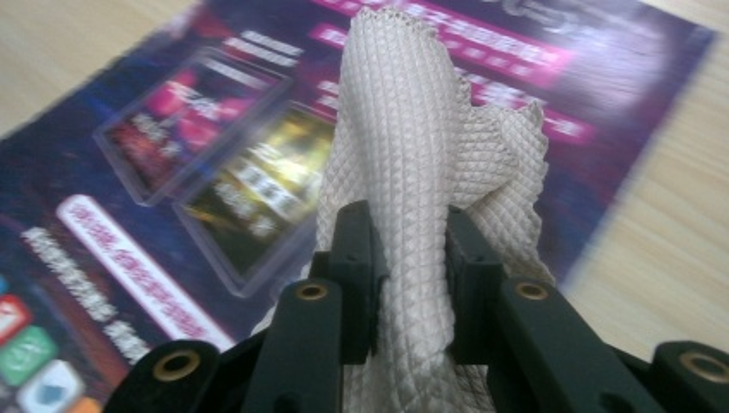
The range from the camera to the waffle-weave cloth seen at (413, 147) is 8 cm.
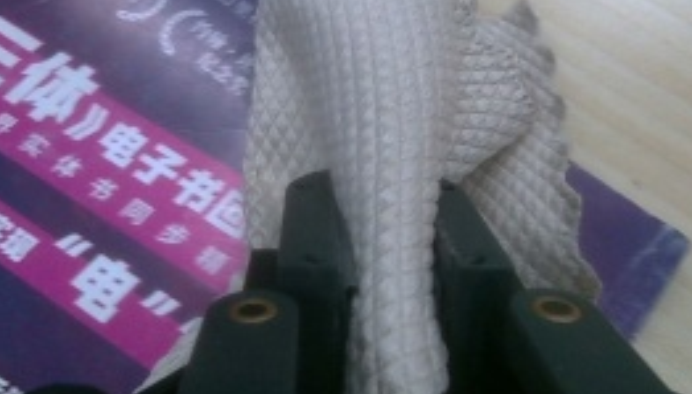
The range from the camera to the white bumpy cloth seen at (376, 75) is 9 cm.
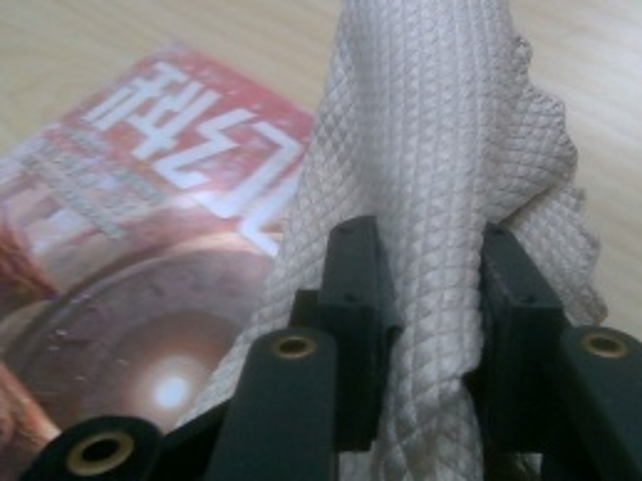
The range from the camera to the magazine seen at (90, 261) is 18 cm.
